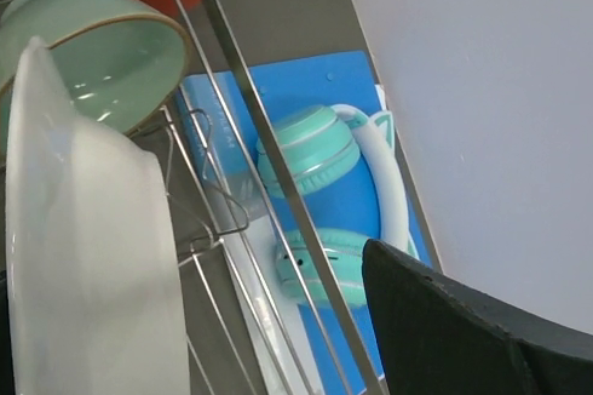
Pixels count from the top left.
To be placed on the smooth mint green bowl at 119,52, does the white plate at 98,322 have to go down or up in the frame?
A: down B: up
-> B
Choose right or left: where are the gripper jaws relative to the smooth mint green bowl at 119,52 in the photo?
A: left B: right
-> B
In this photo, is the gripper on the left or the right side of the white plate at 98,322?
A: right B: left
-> A
